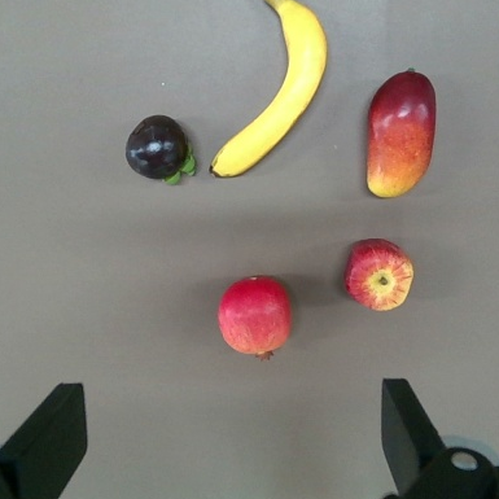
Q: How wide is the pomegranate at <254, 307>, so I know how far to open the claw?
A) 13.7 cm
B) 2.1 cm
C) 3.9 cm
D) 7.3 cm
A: D)
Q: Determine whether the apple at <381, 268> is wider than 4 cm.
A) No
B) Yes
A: B)
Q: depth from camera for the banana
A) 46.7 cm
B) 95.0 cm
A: A)
